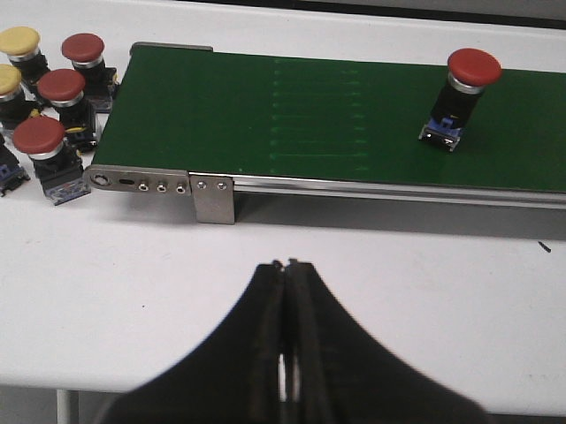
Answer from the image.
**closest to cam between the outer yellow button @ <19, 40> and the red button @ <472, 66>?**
Of the outer yellow button @ <19, 40> and the red button @ <472, 66>, the lower depth value goes to the red button.

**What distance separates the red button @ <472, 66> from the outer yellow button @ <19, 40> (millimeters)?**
The actual distance between the red button @ <472, 66> and the outer yellow button @ <19, 40> is close to 397mm.

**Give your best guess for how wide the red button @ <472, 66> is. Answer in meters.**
The red button @ <472, 66> has a width of 0.037m.

